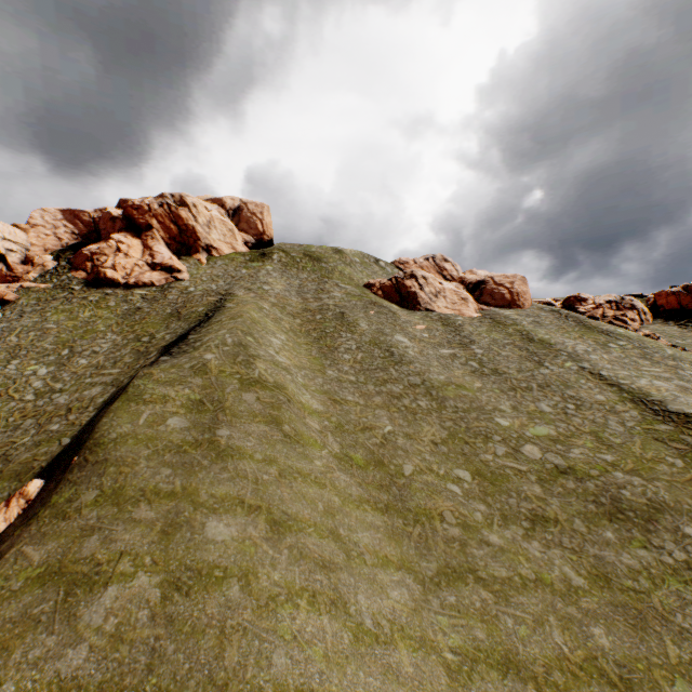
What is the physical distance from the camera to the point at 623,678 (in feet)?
40.3

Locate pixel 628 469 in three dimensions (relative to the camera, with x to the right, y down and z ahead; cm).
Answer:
(1765, 773, 2159)

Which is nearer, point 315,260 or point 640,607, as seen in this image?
point 640,607

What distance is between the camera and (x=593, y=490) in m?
20.3

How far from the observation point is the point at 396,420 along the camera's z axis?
25891mm

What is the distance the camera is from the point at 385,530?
1689 centimetres

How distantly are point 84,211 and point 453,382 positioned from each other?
6236 centimetres

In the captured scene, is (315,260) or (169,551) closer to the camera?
(169,551)

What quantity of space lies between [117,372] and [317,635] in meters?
28.4

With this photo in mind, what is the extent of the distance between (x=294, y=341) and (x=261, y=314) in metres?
4.87

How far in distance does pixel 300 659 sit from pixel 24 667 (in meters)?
7.42

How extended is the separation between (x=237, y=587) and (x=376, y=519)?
7756 mm

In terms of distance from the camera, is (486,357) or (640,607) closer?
(640,607)

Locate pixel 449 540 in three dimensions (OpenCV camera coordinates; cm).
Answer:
(508, 955, 1703)

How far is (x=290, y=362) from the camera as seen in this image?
29375 millimetres

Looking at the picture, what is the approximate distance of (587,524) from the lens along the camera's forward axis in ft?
60.2

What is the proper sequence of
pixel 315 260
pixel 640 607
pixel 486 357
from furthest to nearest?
pixel 315 260, pixel 486 357, pixel 640 607

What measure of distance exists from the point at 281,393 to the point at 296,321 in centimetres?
1844

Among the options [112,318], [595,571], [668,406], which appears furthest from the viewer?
[112,318]

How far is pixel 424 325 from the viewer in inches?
1738

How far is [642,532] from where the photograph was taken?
17703mm

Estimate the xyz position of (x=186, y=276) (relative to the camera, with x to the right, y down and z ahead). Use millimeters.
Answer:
(-23393, -10229, 50750)

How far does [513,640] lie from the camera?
43.2 ft
